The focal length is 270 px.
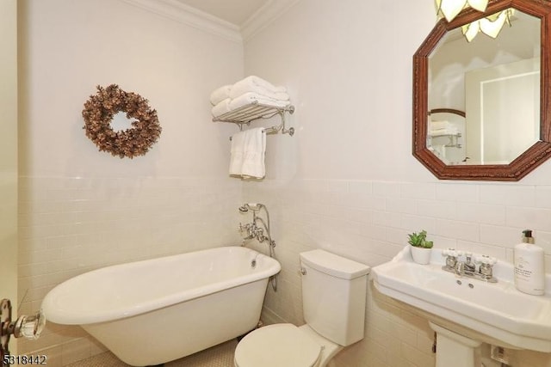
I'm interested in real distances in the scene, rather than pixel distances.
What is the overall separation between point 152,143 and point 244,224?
3.72 ft

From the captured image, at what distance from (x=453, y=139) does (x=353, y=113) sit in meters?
0.59

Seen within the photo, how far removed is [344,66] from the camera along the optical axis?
1722 millimetres

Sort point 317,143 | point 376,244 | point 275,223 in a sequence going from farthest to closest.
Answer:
point 275,223 → point 317,143 → point 376,244

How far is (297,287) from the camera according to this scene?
210 centimetres

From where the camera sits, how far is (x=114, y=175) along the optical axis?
6.98ft

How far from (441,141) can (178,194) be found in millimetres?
2016

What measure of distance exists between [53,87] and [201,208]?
1.41 meters

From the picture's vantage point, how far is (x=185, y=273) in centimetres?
227

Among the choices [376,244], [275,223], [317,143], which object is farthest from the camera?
[275,223]

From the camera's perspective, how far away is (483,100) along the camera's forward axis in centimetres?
118

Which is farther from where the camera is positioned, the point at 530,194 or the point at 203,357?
the point at 203,357

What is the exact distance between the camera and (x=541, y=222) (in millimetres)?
1029

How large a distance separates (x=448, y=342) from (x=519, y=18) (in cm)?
131

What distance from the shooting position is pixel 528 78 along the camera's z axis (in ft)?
3.49

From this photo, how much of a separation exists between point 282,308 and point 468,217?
1.59 meters

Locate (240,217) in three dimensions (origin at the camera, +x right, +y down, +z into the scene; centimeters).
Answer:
(-35, 35, 275)

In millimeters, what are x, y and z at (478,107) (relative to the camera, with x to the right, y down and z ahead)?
(891, -337, 1191)

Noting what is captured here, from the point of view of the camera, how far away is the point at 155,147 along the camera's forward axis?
7.49 ft

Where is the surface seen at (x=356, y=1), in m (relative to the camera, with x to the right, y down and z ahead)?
(0.49, -1.11, 1.65)

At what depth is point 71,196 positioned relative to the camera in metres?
1.96

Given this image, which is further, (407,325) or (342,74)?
(342,74)
